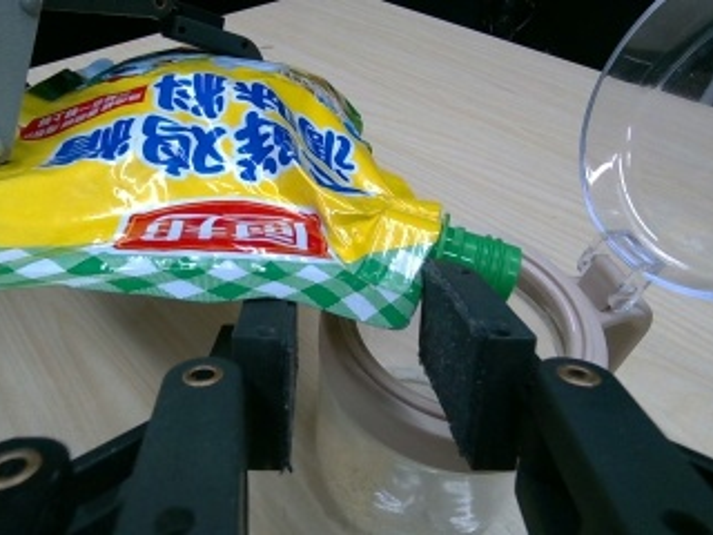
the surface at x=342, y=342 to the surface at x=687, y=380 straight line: 20.3 centimetres
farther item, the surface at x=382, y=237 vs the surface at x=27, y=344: the surface at x=27, y=344
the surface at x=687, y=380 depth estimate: 24.7 centimetres
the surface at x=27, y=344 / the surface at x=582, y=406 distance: 24.9 centimetres
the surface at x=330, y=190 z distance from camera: 12.5 centimetres
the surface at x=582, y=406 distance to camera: 6.5 centimetres
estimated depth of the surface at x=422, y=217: 12.0 centimetres
